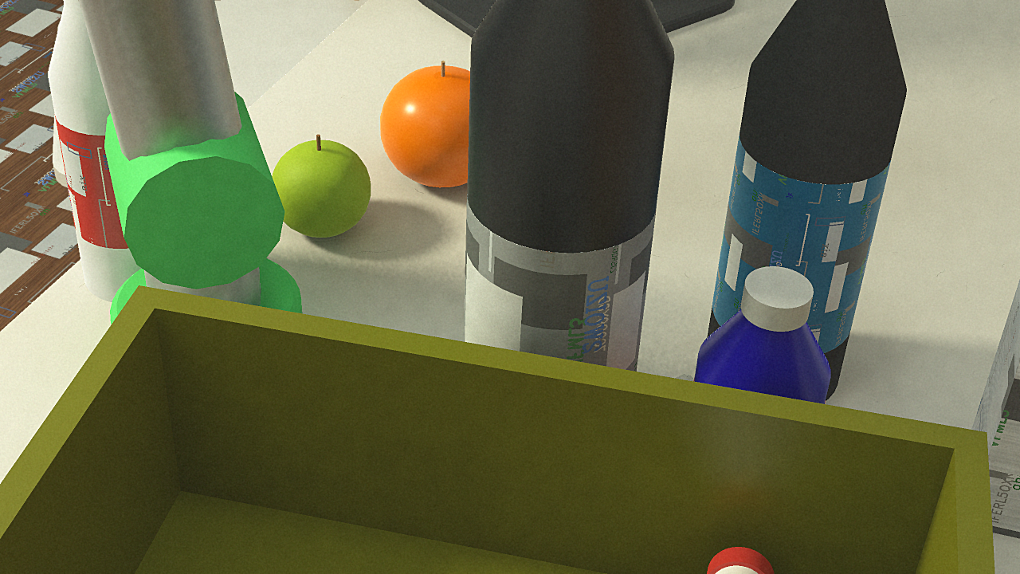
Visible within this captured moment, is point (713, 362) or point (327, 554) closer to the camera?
point (713, 362)

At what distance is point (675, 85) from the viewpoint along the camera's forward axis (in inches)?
42.12

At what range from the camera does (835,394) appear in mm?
807

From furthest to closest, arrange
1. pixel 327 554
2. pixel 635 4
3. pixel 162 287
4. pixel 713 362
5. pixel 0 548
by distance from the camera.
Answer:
pixel 162 287
pixel 327 554
pixel 713 362
pixel 635 4
pixel 0 548

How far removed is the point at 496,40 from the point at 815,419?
0.21 meters

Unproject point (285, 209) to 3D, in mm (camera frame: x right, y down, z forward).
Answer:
(-135, -47, 877)

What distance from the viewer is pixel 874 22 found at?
0.67m

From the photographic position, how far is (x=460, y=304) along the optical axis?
0.86 meters

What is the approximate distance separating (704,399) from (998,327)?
0.32m

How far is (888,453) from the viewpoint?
61.2 cm

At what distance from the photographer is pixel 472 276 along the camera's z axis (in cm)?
68.1

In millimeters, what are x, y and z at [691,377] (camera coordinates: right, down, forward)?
(99, 49, 795)

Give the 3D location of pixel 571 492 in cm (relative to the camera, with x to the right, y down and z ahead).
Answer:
(2.8, 9.4, 66.7)

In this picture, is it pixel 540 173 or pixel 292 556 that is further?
pixel 292 556

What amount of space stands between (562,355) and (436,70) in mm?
309

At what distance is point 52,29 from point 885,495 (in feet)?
8.47

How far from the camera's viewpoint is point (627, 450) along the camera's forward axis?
0.64 meters

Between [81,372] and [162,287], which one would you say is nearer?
[81,372]

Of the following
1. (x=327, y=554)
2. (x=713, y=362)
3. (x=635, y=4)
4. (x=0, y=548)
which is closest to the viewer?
(x=0, y=548)

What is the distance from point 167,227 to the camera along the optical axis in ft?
2.33

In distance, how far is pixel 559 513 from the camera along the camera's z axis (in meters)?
0.68

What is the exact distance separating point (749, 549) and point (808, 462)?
0.165 feet

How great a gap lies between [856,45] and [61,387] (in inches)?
17.73
